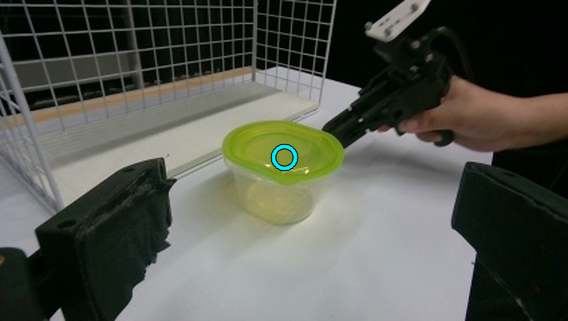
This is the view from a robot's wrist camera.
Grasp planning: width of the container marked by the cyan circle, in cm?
9.0
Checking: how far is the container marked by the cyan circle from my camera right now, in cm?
27.8
